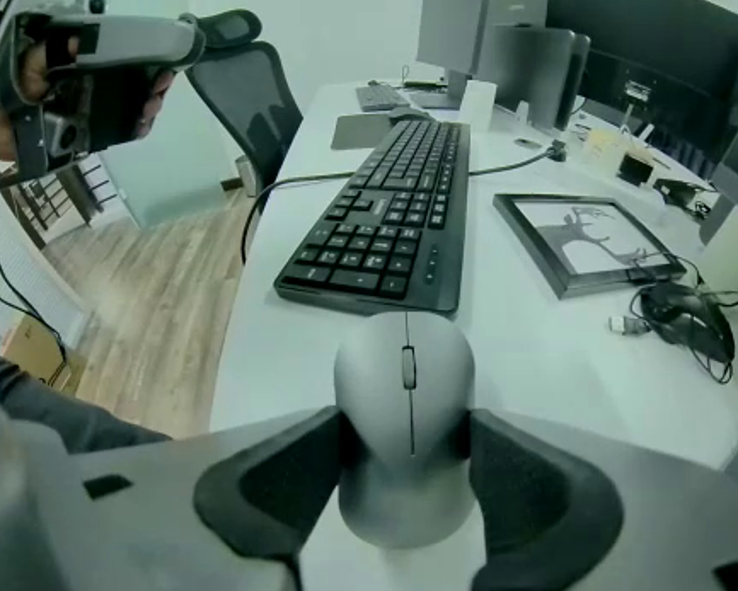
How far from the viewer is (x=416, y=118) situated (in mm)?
461

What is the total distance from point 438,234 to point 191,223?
6.833 ft

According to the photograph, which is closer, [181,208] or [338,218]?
[338,218]

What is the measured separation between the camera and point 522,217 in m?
0.231

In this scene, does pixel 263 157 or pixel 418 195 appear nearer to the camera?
pixel 418 195

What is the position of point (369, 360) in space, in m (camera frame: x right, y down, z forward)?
(0.000, 0.025, 0.097)

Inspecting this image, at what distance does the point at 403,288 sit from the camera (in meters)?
0.172

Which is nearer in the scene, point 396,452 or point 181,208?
point 396,452

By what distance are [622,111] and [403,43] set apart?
1495mm

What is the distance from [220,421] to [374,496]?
0.363 ft

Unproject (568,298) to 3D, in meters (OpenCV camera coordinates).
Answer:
(0.165, 0.005, 0.176)

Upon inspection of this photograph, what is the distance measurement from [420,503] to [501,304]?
14.9 centimetres

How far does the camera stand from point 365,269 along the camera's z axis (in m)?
0.190

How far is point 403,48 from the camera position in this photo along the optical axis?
1238mm

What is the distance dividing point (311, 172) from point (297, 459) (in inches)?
14.62

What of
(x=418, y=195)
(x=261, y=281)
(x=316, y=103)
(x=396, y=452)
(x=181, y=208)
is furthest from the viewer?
(x=181, y=208)

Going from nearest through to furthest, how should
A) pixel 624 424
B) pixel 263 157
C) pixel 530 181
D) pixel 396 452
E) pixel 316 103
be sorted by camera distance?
pixel 396 452
pixel 624 424
pixel 530 181
pixel 316 103
pixel 263 157

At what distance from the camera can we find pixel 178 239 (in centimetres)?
160.2

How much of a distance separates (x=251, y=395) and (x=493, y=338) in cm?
16.4

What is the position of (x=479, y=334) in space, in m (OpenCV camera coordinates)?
(0.076, 0.028, 0.167)

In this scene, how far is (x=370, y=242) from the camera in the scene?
0.681 feet

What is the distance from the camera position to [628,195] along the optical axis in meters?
0.240

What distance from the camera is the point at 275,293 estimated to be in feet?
0.683
